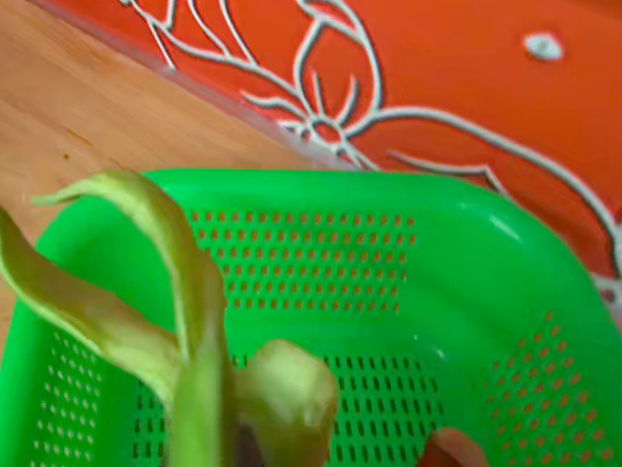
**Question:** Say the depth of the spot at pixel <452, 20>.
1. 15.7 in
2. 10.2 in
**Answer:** 1. 15.7 in

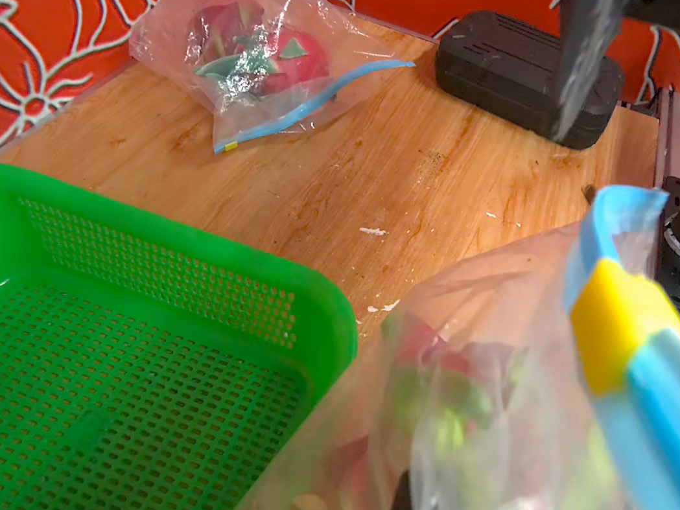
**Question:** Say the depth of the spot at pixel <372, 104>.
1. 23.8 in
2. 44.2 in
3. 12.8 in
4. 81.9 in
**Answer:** 1. 23.8 in

